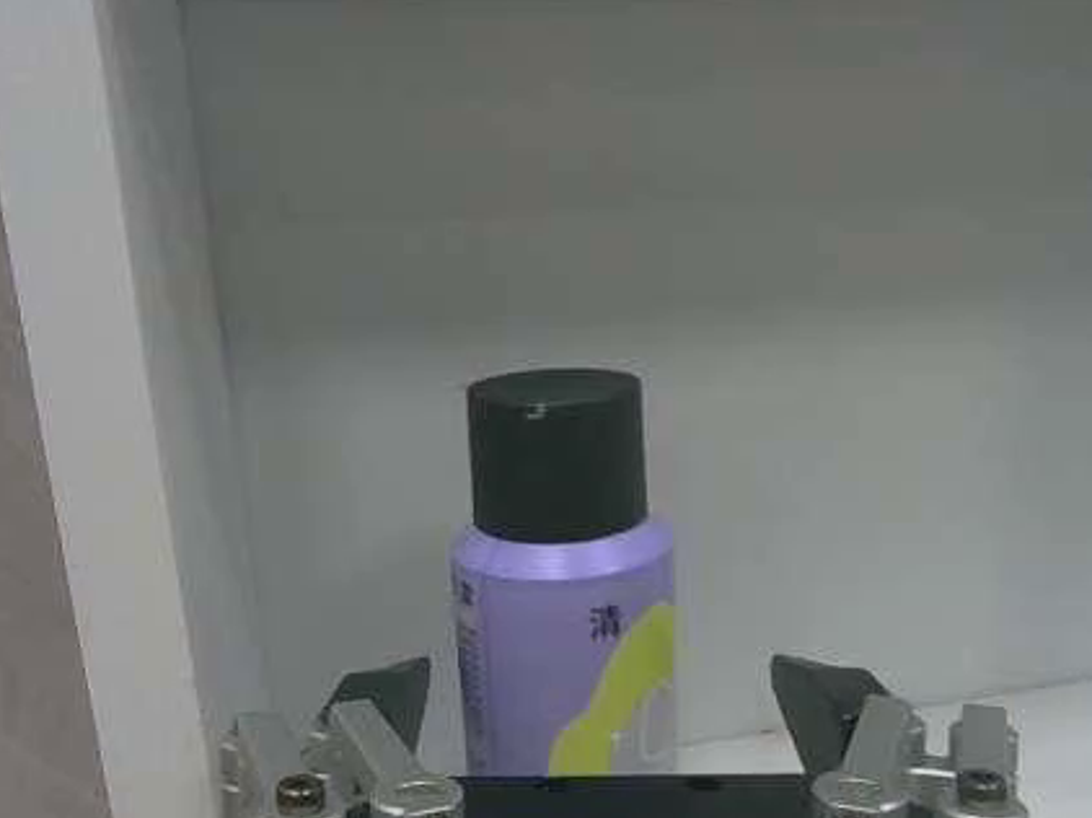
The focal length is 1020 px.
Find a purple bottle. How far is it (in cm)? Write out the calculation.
Location: (562, 568)
Endpoints: (453, 574), (670, 568)
Span in pixels = √((670 - 453)² + (574 - 568)²) = 217 px
Physical span ≈ 4.1 cm
Distance = focal length × physical span / span in pixels = 1020 × 4.1 / 217 = 19.3 cm
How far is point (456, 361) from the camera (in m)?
0.260
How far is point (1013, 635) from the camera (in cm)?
31.0
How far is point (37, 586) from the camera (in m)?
0.267
